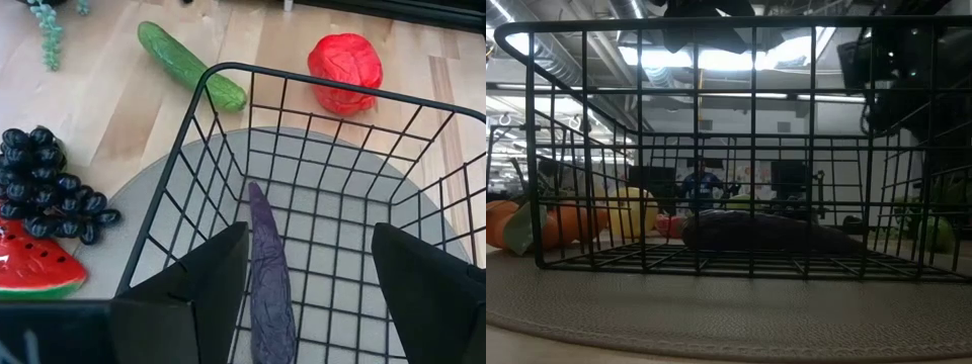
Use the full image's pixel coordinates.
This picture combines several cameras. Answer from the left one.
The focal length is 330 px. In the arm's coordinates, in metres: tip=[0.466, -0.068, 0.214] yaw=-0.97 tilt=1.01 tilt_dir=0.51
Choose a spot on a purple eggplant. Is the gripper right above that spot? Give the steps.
Purple eggplant: pixel (269, 273)
Spot straight below the gripper: (264, 351)
Error right in the image ≈ 0.000 m
Error up in the image ≈ 0.055 m
Image right, in the arm's axes = (cos(yaw), sin(yaw)) = (cos(-0.97), sin(-0.97)) = (0.565, -0.825)
Image up, in the arm's axes = (-sin(yaw), cos(yaw)) = (0.825, 0.565)
Move = error right * image right + error up * image up = 0.000 * (0.565, -0.825) + 0.055 * (0.825, 0.565) = (0.045, 0.031) m
Goal = tip + move = (0.466, -0.068) + (0.045, 0.031) = (0.511, -0.037) m
Length of the move = sqrt(0.045^2 + 0.031^2) = 0.055 m
Lined up (within 0.02 m)? 0.055 >= 0.02, so no
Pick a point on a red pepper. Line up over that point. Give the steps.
Red pepper: pixel (346, 70)
Spot straight below the gripper: (264, 351)
Error right in the image ≈ 0.073 m
Error up in the image ≈ 0.258 m
Image right, in the arm's axes = (cos(yaw), sin(yaw)) = (cos(-0.97), sin(-0.97)) = (0.565, -0.825)
Image up, in the arm's axes = (-sin(yaw), cos(yaw)) = (0.825, 0.565)
Move = error right * image right + error up * image up = 0.073 * (0.565, -0.825) + 0.258 * (0.825, 0.565) = (0.254, 0.086) m
Goal = tip + move = (0.466, -0.068) + (0.254, 0.086) = (0.720, 0.018) m
Length of the move = sqrt(0.254^2 + 0.086^2) = 0.268 m
Lined up already (within 0.02 m)? 0.268 >= 0.02, so no
